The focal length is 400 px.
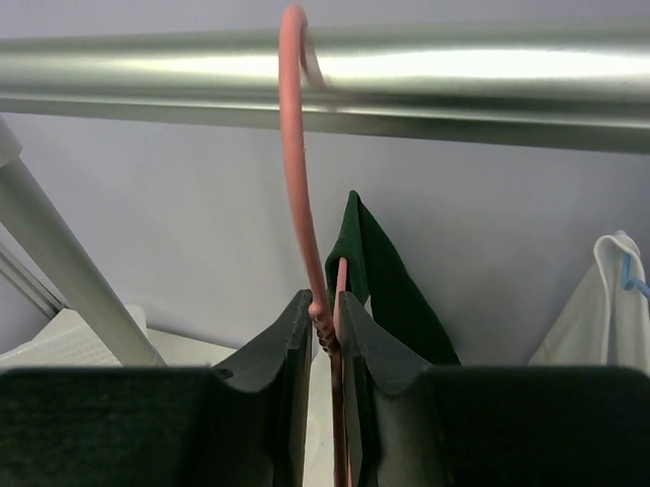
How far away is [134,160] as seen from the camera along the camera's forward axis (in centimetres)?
43.5

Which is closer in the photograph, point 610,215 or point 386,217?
point 610,215

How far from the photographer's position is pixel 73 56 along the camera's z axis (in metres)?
0.095

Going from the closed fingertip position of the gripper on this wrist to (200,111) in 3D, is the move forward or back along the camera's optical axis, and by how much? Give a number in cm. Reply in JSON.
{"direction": "back", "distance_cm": 6.2}

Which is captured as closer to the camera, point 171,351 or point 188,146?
point 188,146

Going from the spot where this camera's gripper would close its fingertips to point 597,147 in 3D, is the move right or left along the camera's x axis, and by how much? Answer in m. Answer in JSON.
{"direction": "right", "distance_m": 0.046}

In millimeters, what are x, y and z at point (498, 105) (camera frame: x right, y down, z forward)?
(27, -23, 64)

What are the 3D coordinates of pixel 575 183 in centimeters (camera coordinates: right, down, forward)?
(18.3, -4.8, 29.2)

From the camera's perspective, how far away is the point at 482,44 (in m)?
0.063

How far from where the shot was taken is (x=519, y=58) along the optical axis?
6.1cm

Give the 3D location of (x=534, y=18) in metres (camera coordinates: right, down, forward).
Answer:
(0.122, -0.136, 0.233)

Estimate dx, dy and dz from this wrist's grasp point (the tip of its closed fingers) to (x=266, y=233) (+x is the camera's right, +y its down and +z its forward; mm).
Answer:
(-69, -35, 299)

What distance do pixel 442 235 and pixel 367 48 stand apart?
12.45 inches

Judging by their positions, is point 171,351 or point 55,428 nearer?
point 55,428

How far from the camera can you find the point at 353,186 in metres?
0.362

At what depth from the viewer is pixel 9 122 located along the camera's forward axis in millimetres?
459

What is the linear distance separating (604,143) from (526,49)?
20mm

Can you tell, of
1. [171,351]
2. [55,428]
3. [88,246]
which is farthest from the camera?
[171,351]

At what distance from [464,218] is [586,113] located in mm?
297

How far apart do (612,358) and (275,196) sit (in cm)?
30.2

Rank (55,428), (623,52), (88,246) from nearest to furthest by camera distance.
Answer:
(55,428)
(623,52)
(88,246)

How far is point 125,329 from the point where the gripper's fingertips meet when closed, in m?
0.139

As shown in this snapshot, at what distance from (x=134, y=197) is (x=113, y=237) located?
0.121 m

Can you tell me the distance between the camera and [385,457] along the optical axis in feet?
0.200

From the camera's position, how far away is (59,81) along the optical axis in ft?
0.320

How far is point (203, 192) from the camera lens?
43.4 cm

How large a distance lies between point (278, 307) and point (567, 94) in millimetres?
514
